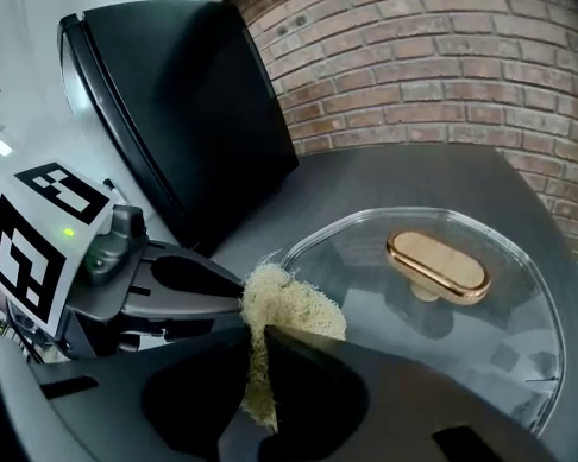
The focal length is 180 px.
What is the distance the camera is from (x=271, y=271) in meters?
0.123

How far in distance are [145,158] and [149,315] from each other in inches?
9.33

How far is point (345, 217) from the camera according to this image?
0.867 feet

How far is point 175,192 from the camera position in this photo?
246mm

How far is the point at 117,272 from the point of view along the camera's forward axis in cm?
7.8

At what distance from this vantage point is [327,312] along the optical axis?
0.113 m

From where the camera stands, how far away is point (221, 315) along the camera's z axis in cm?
10.6

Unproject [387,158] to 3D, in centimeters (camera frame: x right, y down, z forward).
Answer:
(25.7, -18.6, 42.9)

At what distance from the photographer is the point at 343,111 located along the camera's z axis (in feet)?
1.710

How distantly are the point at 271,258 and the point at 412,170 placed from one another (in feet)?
1.136

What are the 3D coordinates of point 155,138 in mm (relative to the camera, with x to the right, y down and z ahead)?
(-194, -142, 205)

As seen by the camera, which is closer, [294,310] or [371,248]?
[294,310]

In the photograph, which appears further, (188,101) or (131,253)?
(188,101)

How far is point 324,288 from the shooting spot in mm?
191

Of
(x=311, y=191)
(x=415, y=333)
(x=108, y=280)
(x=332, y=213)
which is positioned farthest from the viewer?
(x=311, y=191)

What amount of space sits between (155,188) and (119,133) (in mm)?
98

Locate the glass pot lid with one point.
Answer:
[456,328]
